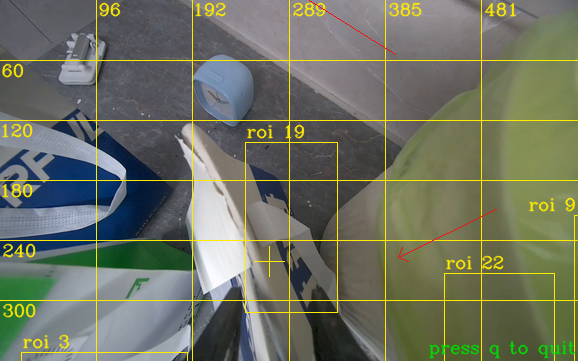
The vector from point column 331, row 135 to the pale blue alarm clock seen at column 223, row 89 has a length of 8.8 in.
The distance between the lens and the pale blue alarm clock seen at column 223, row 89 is 12.7 in.
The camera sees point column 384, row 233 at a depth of 5.2 in.
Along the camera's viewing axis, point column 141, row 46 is 17.9 in out.
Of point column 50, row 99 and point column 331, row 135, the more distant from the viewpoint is point column 331, row 135.
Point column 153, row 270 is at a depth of 6.3 in.
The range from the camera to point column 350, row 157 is 15.9 in.
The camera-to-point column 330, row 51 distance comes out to 15.8 in.
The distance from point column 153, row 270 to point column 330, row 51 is 17.2 in.
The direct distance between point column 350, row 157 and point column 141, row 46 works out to 20.3 in.
